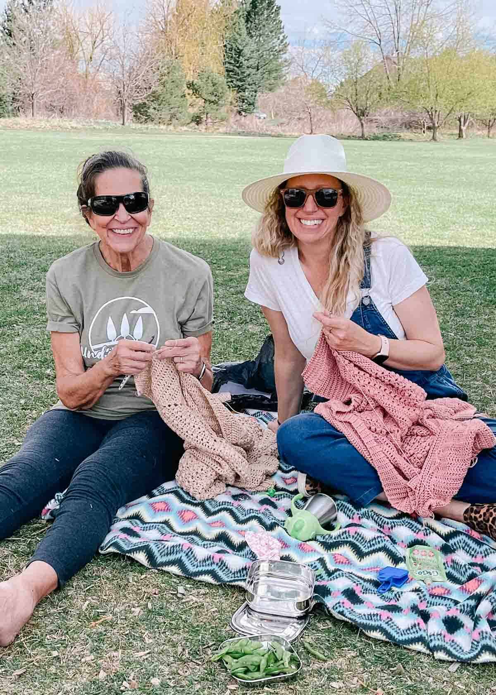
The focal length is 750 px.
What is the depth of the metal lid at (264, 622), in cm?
247.5
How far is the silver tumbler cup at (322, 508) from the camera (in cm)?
312.7
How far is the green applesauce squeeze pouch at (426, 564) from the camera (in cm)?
282.2
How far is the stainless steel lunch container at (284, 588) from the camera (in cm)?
261.1
